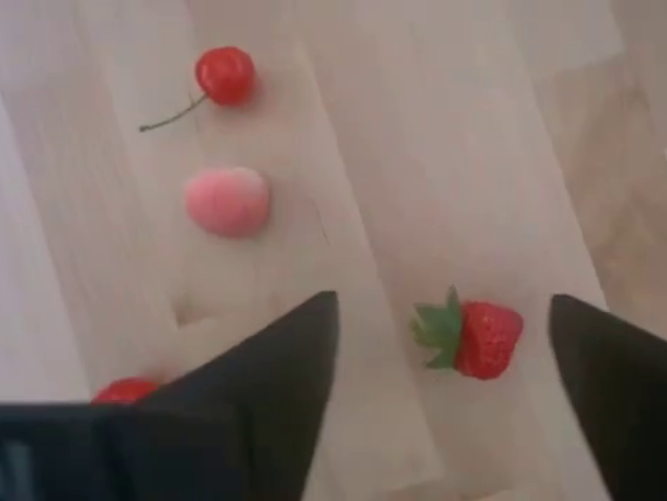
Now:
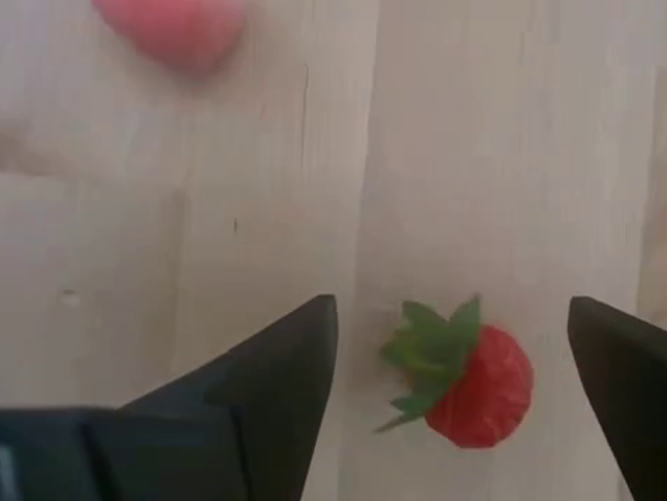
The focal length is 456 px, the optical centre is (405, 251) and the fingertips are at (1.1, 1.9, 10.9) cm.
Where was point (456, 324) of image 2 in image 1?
[450, 307]
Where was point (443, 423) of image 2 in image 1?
[466, 368]
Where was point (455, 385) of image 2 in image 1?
[461, 343]
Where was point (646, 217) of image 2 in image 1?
[566, 183]
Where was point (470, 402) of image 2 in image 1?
[472, 351]
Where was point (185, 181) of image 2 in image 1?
[274, 288]
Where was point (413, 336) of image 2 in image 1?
[426, 325]
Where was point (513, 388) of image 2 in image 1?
[494, 334]
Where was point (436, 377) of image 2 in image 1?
[448, 343]
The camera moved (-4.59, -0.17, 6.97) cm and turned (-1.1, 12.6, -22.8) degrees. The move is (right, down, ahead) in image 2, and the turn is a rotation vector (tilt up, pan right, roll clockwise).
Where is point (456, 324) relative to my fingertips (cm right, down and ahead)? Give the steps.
Match in image 1: (450, 307)
Lens distortion: small
Without the rotation = (450, 307) rotated by (1.1, -12.6, 22.8) degrees = (328, 292)
Parallax in x = 328 - 456 = -128 px
Pixels from centre = 328 - 405 = -77 px
Depth = (focal length * move right - pixels from centre * move ahead) / parallax = (456 * (-4.59) - (-77) * 6.97) / (-128) = (-2093.04 - (-536.69)) / (-128) = -1556.35 / (-128) = 12.2 cm
Right of the camera = (x - centre x) * depth / focal length = (456 - 405) * 12.2 / 456 = 1.4 cm
Down from the camera = (y - centre y) * depth / focal length = (324 - 251) * 12.2 / 456 = 2.0 cm
Offset = (right, down, depth) - fingertips = (1.4, 2.0, 12.2) - (1.1, 1.9, 10.9) = (0.3, 0.1, 1.3) cm
Would closing now pinch that exact spot? maybe
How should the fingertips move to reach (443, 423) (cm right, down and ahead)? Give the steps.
Match in image 1: (466, 368)
Lens distortion: small
Without the rotation = (466, 368) rotated by (1.1, -12.6, 22.8) degrees = (319, 354)
Parallax in x = 319 - 443 = -124 px
Pixels from centre = 319 - 405 = -86 px
Depth = (focal length * move right - pixels from centre * move ahead) / parallax = (456 * (-4.59) - (-86) * 6.97) / (-124) = (-2093.04 - (-599.42)) / (-124) = -1493.62 / (-124) = 12.0 cm
Right of the camera = (x - centre x) * depth / focal length = (443 - 405) * 12.0 / 456 = 1.0 cm
Down from the camera = (y - centre y) * depth / focal length = (423 - 251) * 12.0 / 456 = 4.5 cm
Offset = (right, down, depth) - fingertips = (1.0, 4.5, 12.0) - (1.1, 1.9, 10.9) = (-0.1, 2.6, 1.1) cm
Would closing now pinch that exact spot? no
